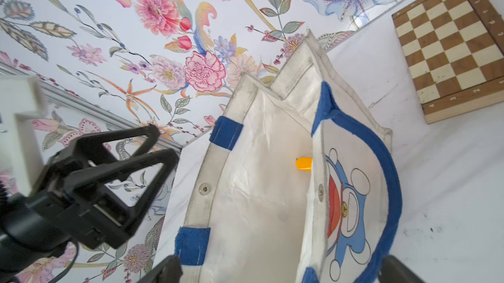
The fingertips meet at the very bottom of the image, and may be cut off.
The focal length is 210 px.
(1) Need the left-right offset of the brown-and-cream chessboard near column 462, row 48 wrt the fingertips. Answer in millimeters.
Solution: 277 mm right
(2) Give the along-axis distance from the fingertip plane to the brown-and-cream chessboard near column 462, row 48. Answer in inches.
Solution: ~11.2 in
